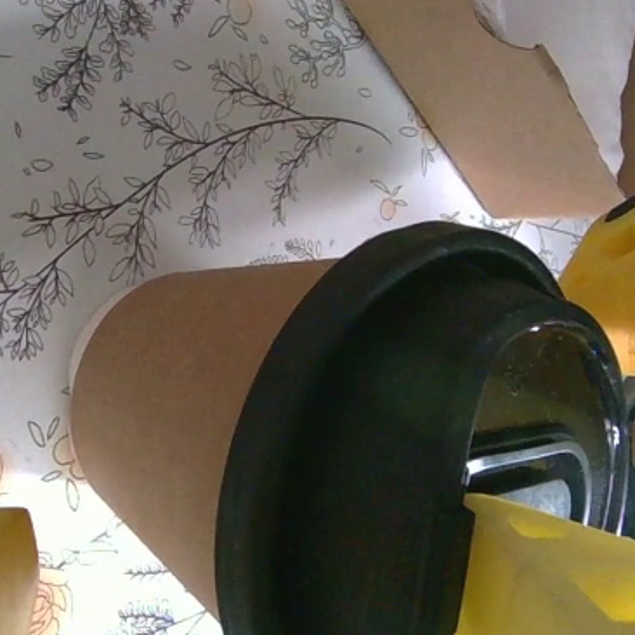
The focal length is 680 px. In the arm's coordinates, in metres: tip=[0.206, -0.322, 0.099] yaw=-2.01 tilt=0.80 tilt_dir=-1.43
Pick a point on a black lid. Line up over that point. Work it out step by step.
Black lid: at (394, 460)
Spot straight below the gripper: (237, 534)
Gap right in the picture: about 0.011 m
Gap up in the picture: about 0.013 m
Picture right, in the arm's axes = (cos(yaw), sin(yaw)) = (cos(-2.01), sin(-2.01)) = (-0.425, -0.905)
Picture up, in the arm's axes = (-sin(yaw), cos(yaw)) = (0.905, -0.425)
Move = gap right * picture right + gap up * picture up = 0.011 * (-0.425, -0.905) + 0.013 * (0.905, -0.425) = (0.007, -0.015) m
Goal = tip + move = (0.206, -0.322) + (0.007, -0.015) = (0.213, -0.337) m
Distance to move = sqrt(0.007^2 + (-0.015)^2) = 0.017 m
Already lined up (within 0.02 m)? 0.017 < 0.02, so yes
